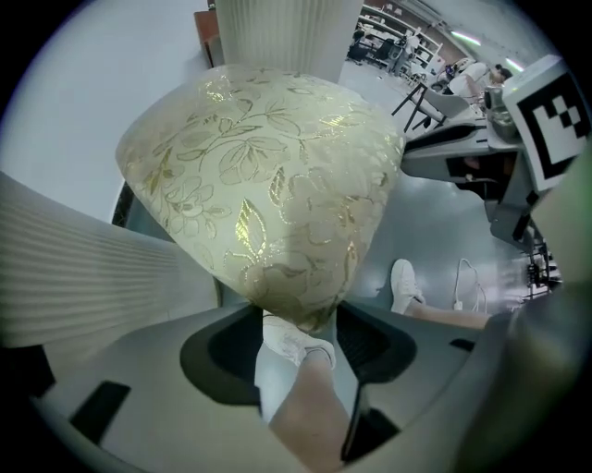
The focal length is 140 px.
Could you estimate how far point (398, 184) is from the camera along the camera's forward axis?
607mm

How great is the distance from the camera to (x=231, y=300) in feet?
1.493
